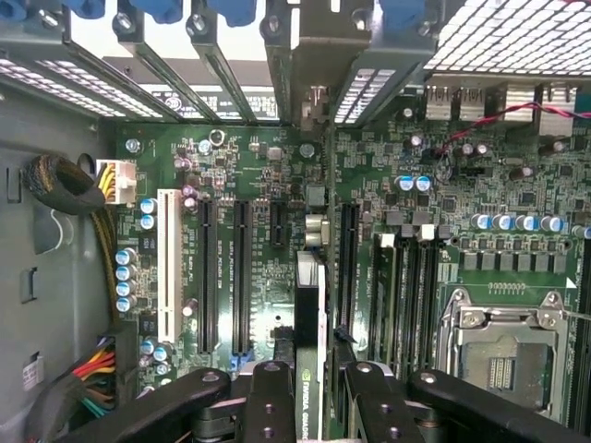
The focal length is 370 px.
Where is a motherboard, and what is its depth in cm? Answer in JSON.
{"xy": [454, 257], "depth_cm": 21.3}
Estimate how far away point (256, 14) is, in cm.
9.5
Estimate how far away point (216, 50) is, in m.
0.106
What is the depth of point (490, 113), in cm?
18.8
